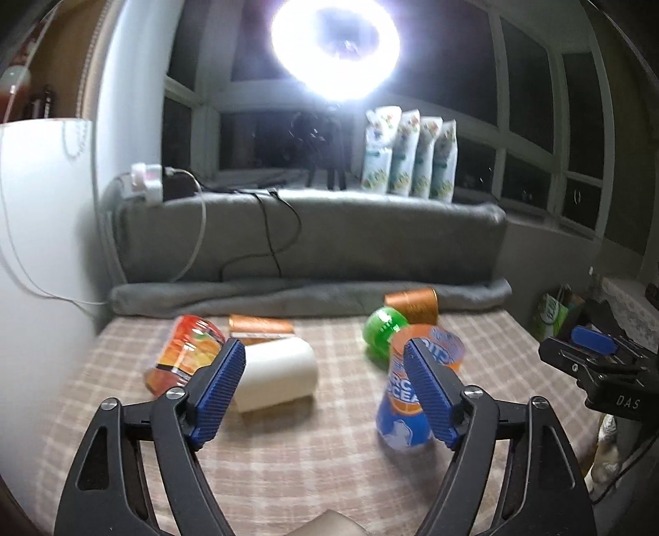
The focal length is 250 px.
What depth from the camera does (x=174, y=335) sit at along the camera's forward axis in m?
0.235

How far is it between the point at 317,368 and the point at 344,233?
0.780ft

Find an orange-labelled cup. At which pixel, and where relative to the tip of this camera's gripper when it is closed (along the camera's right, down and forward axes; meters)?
[184,354], offset (-0.142, 0.047, 0.089)

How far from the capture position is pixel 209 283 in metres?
0.402

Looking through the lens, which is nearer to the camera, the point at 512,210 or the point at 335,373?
the point at 335,373

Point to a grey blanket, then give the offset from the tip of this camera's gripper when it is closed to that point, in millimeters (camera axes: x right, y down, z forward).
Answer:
(313, 243), offset (-19, -85, 289)

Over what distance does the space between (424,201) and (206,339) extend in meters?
0.425

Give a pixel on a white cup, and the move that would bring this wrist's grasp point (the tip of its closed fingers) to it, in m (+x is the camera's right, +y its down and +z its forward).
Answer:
(277, 372), offset (-0.046, 0.062, 0.105)

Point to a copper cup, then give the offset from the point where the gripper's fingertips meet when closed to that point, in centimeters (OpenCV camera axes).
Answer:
(259,327), offset (-8.0, 3.1, 16.9)

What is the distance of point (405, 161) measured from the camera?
21.39 inches

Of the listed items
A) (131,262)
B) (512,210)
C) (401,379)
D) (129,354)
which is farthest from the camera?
(512,210)

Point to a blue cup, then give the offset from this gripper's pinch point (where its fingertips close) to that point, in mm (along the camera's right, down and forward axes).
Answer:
(406,395), offset (62, 57, 39)

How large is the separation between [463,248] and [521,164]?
52.91 inches

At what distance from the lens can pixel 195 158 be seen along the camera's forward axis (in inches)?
35.82

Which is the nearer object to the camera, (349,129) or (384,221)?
(384,221)

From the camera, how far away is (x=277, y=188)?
0.419 m

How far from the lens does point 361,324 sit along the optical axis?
412 millimetres

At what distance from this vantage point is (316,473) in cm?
18.4

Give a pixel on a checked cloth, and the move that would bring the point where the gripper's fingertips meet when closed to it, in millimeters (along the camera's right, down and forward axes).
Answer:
(288, 465), offset (-34, 147, 60)

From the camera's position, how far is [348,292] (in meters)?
0.425

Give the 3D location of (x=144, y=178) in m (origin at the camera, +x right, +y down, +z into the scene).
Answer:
(-0.306, -0.162, 0.328)

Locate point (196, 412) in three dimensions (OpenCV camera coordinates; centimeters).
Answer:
(-4.1, 4.4, 6.4)

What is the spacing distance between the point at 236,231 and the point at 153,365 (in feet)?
0.836
